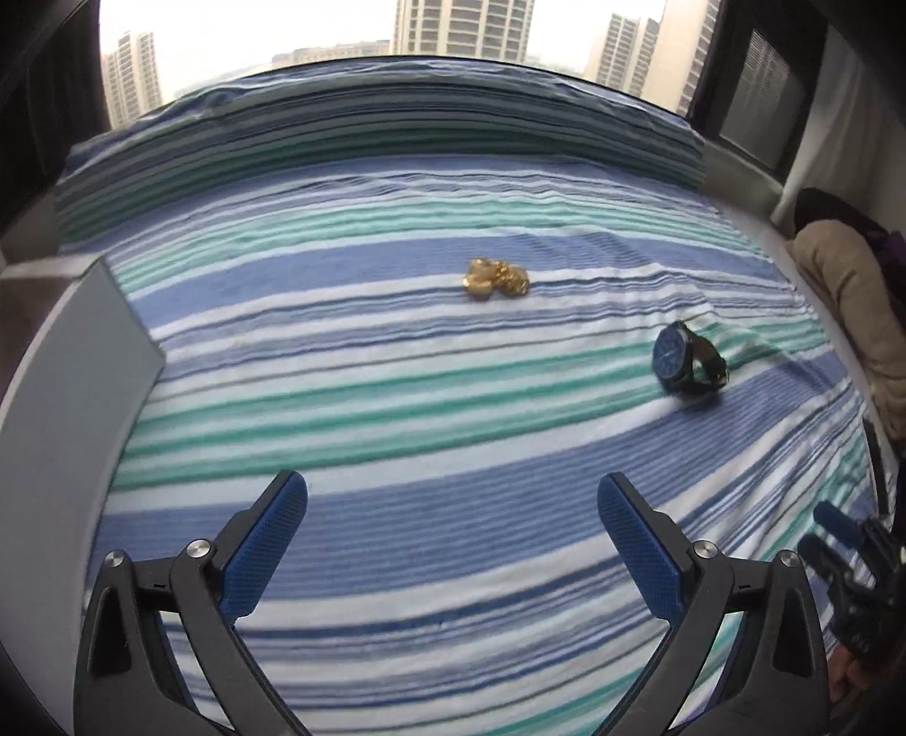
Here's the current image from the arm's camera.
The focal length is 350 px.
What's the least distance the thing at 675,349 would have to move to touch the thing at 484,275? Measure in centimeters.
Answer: 10 cm
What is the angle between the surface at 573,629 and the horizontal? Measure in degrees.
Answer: 0°
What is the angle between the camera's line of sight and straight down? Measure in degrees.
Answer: 35°
